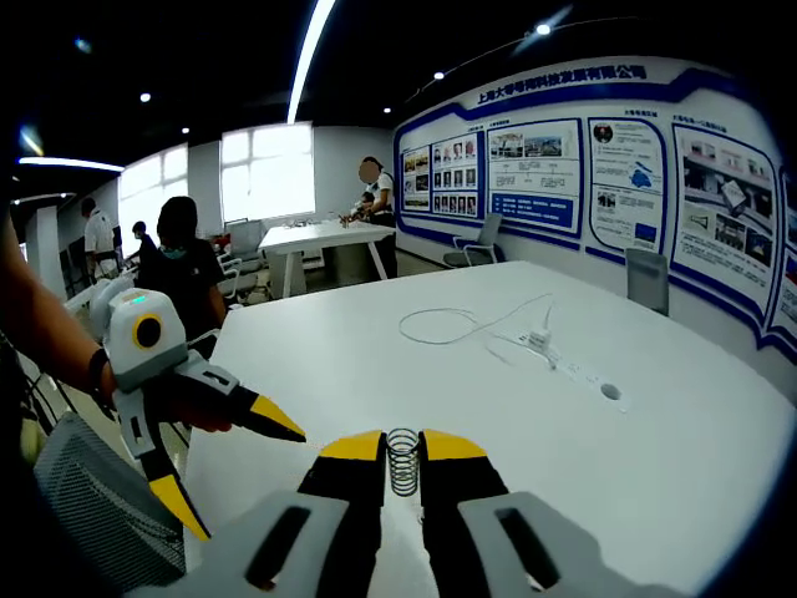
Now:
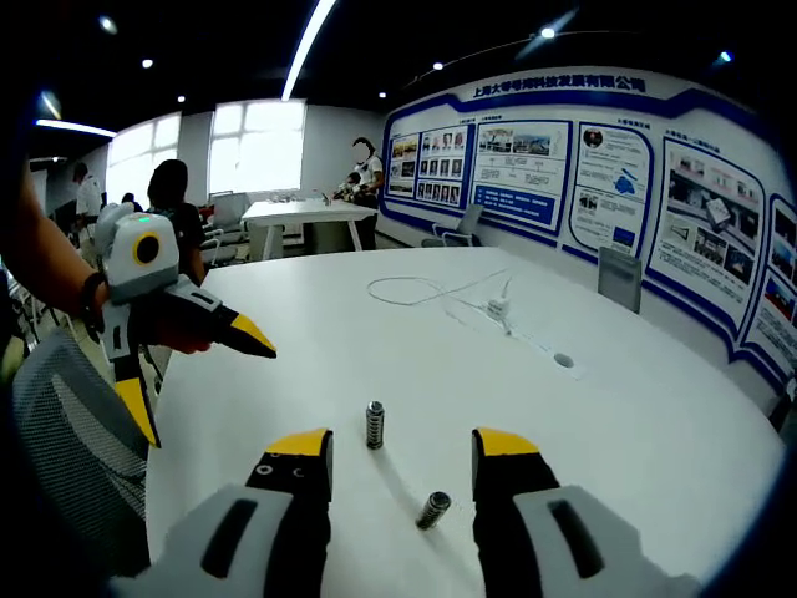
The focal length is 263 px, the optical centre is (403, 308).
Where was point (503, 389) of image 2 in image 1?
[555, 437]
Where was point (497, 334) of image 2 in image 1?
[541, 370]
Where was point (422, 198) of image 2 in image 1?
[439, 211]
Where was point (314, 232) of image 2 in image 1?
[334, 254]
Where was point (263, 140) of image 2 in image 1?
[272, 165]
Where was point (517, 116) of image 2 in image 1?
[524, 119]
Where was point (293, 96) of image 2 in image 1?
[298, 119]
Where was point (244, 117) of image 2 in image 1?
[251, 144]
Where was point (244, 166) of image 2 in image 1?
[256, 193]
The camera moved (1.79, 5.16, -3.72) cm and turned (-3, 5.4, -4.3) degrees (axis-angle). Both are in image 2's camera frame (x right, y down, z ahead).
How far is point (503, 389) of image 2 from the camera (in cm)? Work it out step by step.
In image 1: (555, 437)
Lens distortion: too large to triangulate
Estimated depth ≈ 31.9 cm
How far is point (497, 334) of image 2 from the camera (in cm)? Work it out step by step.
In image 1: (541, 370)
Lens distortion: too large to triangulate
Estimated depth ≈ 45.1 cm
